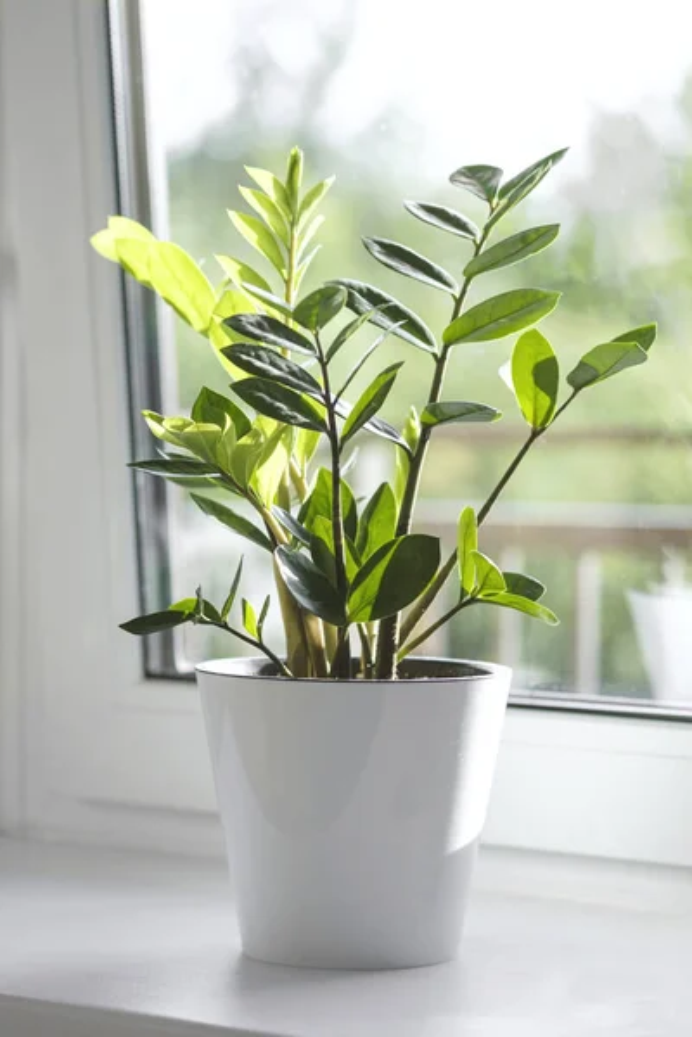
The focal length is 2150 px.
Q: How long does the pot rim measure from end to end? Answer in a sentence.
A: From one end to the other, the pot rim is roughly 15.4 centimetres.
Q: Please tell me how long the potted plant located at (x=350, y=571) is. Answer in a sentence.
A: The length of the potted plant located at (x=350, y=571) is about 38.5 centimetres.
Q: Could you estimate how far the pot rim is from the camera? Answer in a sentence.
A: The pot rim lies at roughly 108.5 centimetres from the camera.
